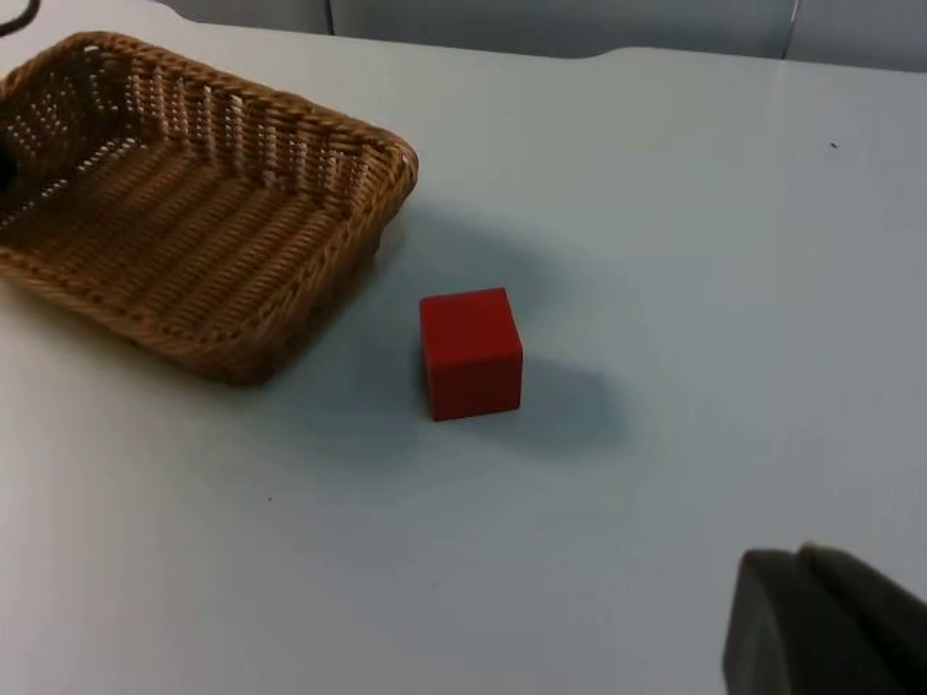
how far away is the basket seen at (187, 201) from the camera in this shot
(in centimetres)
Looks like 61.7 cm.
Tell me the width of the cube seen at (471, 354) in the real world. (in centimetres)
It measures about 5.1 cm.
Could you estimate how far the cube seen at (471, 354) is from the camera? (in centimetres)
Maybe 45.9 cm.
